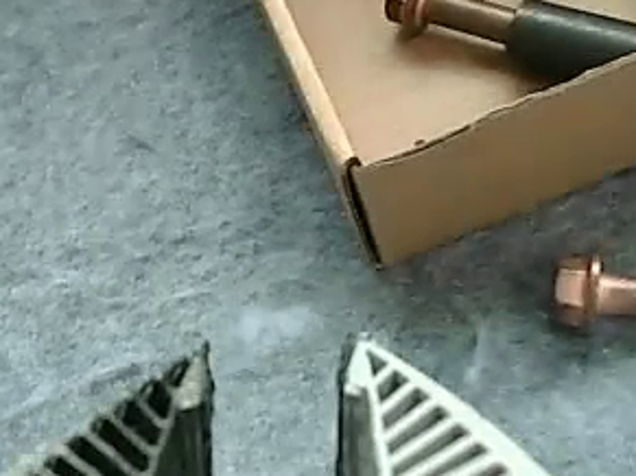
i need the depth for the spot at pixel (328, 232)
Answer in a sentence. The spot at pixel (328, 232) is at a depth of 26.3 centimetres.
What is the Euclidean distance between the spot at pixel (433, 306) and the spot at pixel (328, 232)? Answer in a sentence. The distance from the spot at pixel (433, 306) to the spot at pixel (328, 232) is 3.6 centimetres.
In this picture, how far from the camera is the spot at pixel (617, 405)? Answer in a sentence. The spot at pixel (617, 405) appears at a camera distance of 22.7 centimetres.
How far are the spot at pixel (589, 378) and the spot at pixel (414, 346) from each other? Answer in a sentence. The segment joining the spot at pixel (589, 378) and the spot at pixel (414, 346) has a length of 4.1 centimetres.
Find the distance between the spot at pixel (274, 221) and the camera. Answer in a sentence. The picture puts the spot at pixel (274, 221) at a depth of 26.8 centimetres.
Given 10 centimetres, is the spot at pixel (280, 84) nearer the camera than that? No
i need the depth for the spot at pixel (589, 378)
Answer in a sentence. The spot at pixel (589, 378) has a depth from the camera of 23.1 centimetres.
